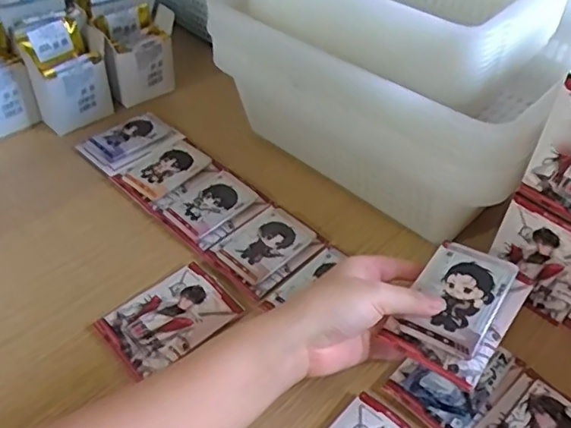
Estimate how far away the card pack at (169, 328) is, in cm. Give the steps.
Endpoints: (116, 353), (221, 286)
True size ≈ 10.5 cm
Size in pixels = √((221 - 116)² + (353 - 286)²) = 125 px
Focal length ≈ 560 px
Distance = focal length · true size / size in pixels = 560 · 10.5 / 125 = 47.0 cm
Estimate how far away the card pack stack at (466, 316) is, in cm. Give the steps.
Endpoints: (490, 255), (424, 366)
True size ≈ 9.2 cm
Size in pixels = √((490 - 424)² + (366 - 255)²) = 129 px
Distance = focal length · true size / size in pixels = 560 · 9.2 / 129 = 39.9 cm
